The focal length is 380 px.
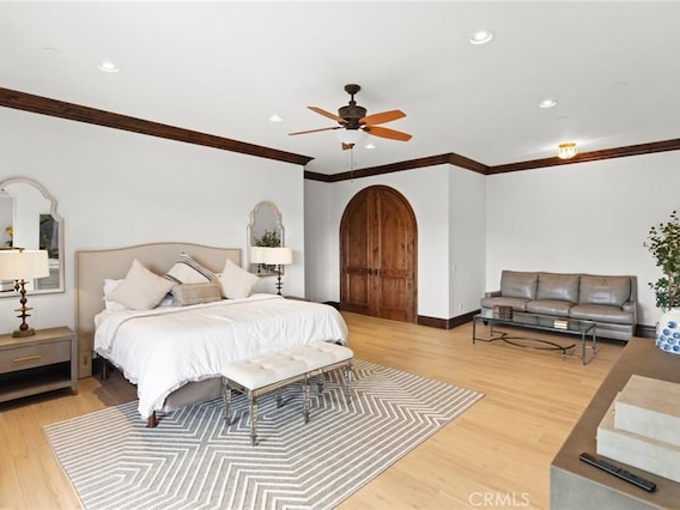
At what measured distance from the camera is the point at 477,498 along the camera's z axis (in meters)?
2.15

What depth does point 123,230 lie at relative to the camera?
4.35 metres

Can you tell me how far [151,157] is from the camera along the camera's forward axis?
4547mm

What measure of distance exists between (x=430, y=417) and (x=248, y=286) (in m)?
2.74

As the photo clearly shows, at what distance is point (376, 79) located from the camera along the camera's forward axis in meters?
3.25

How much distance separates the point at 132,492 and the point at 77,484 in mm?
373

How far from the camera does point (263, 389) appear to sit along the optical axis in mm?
2766

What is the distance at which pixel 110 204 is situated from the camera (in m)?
4.24

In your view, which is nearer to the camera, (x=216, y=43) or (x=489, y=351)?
(x=216, y=43)

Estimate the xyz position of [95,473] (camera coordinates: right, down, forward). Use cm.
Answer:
(-153, 137, 239)

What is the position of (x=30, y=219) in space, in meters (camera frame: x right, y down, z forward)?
(-3.03, -0.35, 3.73)

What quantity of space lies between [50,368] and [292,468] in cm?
287

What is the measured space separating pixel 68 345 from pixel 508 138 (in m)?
5.54

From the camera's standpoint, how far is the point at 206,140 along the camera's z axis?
495cm

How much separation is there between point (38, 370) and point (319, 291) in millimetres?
5009

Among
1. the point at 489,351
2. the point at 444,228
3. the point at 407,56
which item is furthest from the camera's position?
the point at 444,228

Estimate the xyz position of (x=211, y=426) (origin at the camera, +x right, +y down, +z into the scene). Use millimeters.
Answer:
(-1013, 1351, 2996)

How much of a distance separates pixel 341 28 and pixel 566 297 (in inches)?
210

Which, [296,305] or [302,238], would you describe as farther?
[302,238]

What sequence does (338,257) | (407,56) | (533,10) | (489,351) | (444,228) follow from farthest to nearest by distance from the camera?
(338,257), (444,228), (489,351), (407,56), (533,10)

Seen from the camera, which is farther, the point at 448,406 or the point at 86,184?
the point at 86,184

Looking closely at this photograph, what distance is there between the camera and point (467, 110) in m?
4.05

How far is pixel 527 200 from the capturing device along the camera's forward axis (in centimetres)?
661
